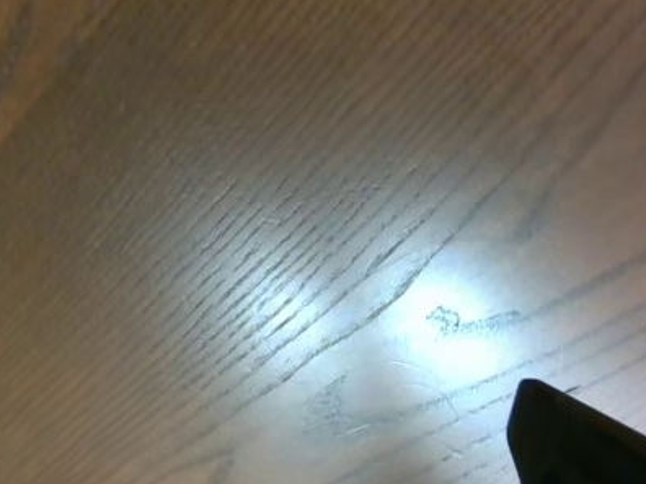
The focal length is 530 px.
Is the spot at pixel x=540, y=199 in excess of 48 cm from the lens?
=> no
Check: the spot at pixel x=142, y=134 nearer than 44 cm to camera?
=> yes
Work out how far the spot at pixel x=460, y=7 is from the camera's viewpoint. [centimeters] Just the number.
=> 19.2
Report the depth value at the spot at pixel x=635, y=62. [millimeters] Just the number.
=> 206
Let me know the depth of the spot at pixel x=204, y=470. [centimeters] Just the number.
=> 27.4
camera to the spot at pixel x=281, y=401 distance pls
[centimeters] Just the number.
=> 25.9
